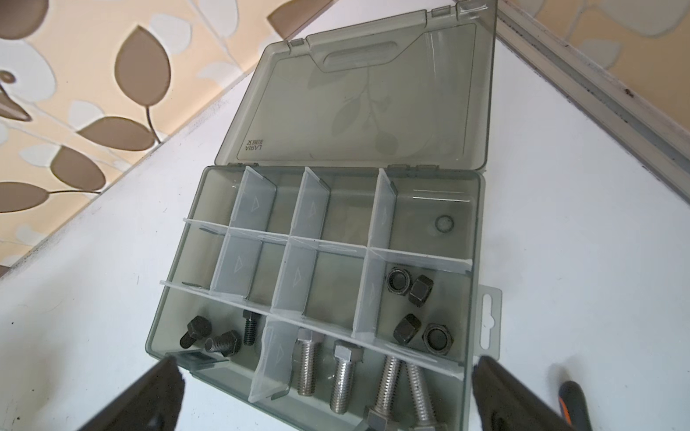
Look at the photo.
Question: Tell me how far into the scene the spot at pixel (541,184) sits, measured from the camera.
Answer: 25.0 cm.

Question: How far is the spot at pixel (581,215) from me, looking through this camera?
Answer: 23.4 cm.

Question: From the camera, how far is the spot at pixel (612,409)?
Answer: 19.9 cm.

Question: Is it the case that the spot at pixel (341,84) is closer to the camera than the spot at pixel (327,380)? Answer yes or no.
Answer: No.

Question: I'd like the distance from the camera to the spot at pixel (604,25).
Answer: 28.1 cm.

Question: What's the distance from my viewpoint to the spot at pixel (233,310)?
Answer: 31.9 cm.

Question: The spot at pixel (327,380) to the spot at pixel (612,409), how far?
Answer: 19.4 cm.

